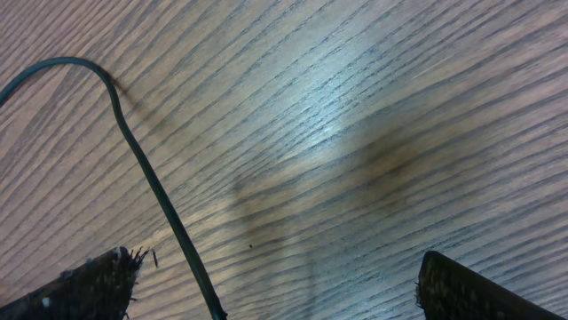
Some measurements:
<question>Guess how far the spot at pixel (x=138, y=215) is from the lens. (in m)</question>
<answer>Maybe 0.182 m.</answer>
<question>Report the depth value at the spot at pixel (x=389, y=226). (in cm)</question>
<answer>Maybe 14.2 cm.</answer>
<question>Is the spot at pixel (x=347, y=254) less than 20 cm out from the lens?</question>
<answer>Yes.</answer>
